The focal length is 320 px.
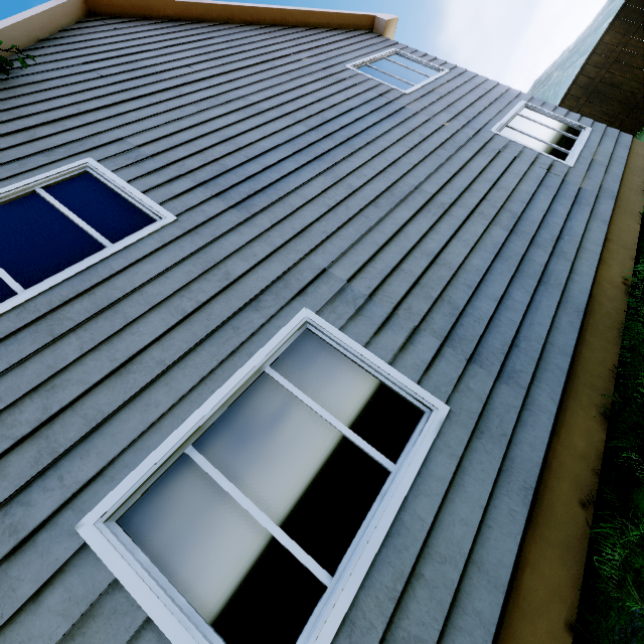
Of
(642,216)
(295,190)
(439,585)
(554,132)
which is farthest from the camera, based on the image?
(554,132)

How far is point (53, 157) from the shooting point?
11.2 ft

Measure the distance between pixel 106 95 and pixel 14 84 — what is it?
107cm

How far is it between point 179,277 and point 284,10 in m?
7.36

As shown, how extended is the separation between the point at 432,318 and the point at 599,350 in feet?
5.30

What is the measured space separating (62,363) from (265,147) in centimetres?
333

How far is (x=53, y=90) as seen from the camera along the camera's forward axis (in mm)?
4188

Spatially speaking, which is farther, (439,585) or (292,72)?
(292,72)

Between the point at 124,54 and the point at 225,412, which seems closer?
the point at 225,412

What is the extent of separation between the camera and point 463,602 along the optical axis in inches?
70.4

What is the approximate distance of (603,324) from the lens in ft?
10.5

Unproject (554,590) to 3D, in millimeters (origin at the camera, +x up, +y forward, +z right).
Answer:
(-1577, 1894, 1370)

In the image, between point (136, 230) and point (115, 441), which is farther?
point (136, 230)

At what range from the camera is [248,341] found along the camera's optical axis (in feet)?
8.28

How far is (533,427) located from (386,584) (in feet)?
5.11

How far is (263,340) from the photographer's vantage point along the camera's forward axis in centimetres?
254

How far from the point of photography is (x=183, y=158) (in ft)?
12.3

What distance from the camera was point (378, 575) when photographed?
180 centimetres

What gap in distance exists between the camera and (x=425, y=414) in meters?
2.41

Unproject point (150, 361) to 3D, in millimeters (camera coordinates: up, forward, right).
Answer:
(-285, 2312, -1232)

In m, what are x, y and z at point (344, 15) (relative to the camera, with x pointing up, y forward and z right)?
(6.90, 7.25, 0.51)

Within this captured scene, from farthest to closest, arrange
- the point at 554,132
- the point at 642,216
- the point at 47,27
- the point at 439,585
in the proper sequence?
the point at 554,132 → the point at 47,27 → the point at 642,216 → the point at 439,585

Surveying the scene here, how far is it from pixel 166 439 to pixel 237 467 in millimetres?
484
